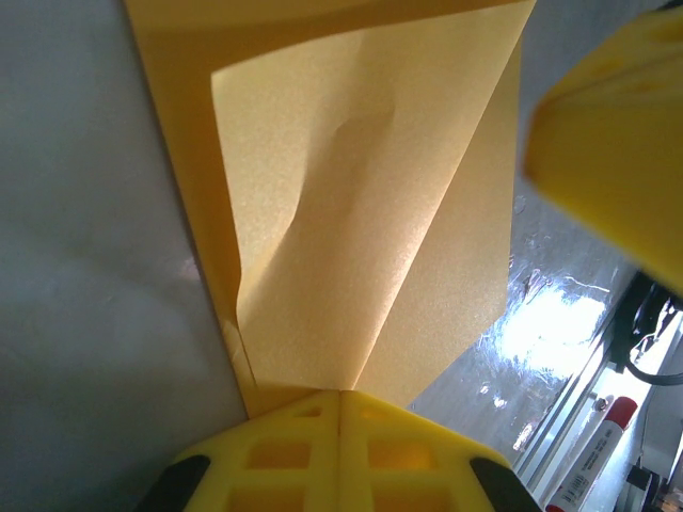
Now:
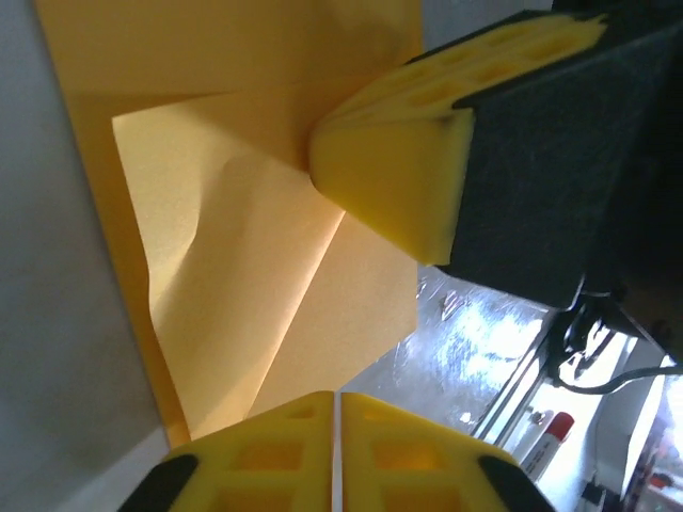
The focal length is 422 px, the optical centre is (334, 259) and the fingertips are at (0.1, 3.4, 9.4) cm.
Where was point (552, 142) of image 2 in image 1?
out of view
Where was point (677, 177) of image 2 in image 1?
out of view
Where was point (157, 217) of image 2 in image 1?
[255, 202]
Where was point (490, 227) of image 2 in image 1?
out of view
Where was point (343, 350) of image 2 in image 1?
[435, 342]
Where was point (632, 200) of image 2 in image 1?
out of view
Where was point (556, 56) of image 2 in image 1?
out of view
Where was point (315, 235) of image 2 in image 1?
[419, 215]
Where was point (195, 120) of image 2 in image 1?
[309, 71]
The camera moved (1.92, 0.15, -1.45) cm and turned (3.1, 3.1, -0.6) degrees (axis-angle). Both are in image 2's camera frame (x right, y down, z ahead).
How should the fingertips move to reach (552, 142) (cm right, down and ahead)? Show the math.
Match in image 1: out of view, so can't triangulate
Depth ≈ 7.5 cm
Right of the camera = (x − centre x) × depth ÷ focal length = (552 − 334) × 7.5 ÷ 422 = 3.9 cm
Down from the camera = (y − centre y) × depth ÷ focal length = (142 − 259) × 7.5 ÷ 422 = -2.1 cm
Offset = (right, down, depth) − fingertips = (3.9, -2.1, 7.5) − (0.1, 3.4, 9.4) = (3.8, -5.5, -1.9) cm
Between the fingers? no
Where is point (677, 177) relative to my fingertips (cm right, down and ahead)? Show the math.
Match in image 1: out of view, so can't triangulate
Depth ≈ 8.4 cm
Right of the camera = (x − centre x) × depth ÷ focal length = (677 − 334) × 8.4 ÷ 422 = 6.8 cm
Down from the camera = (y − centre y) × depth ÷ focal length = (177 − 259) × 8.4 ÷ 422 = -1.6 cm
Offset = (right, down, depth) − fingertips = (6.8, -1.6, 8.4) − (0.1, 3.4, 9.4) = (6.7, -5.0, -1.0) cm
Between the fingers? no
